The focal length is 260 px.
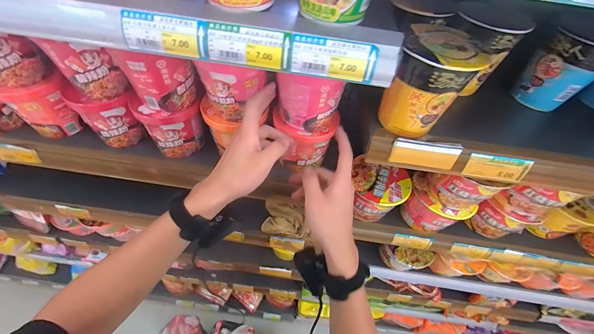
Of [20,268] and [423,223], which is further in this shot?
[20,268]

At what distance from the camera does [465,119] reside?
53.5 centimetres

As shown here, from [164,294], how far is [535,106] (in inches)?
60.72

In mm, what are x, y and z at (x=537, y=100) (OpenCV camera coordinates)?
(404, -111, 435)

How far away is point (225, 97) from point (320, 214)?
21.5 centimetres

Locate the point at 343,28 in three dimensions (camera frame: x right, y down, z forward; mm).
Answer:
(53, -156, 292)

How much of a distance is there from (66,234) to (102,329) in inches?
32.11

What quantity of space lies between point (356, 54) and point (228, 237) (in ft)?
1.883

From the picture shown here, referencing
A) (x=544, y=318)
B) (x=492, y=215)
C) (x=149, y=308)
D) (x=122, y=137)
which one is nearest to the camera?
(x=122, y=137)

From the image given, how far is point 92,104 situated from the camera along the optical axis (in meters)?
0.426

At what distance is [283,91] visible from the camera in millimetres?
376

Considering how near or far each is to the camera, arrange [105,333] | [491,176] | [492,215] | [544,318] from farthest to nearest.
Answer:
[544,318] > [492,215] > [491,176] > [105,333]

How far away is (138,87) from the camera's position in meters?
0.381

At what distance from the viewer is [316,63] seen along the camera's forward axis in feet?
0.903

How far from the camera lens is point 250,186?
32.2 centimetres

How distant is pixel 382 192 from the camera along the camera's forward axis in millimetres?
517

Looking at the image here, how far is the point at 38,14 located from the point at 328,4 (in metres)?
0.313

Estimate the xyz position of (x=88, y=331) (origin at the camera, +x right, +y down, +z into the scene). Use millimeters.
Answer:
(-239, 188, 296)

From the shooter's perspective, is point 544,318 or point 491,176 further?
point 544,318

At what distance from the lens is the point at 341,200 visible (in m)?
0.323

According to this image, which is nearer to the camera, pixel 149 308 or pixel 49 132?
pixel 49 132

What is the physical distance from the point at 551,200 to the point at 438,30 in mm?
377

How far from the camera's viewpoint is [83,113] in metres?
0.424
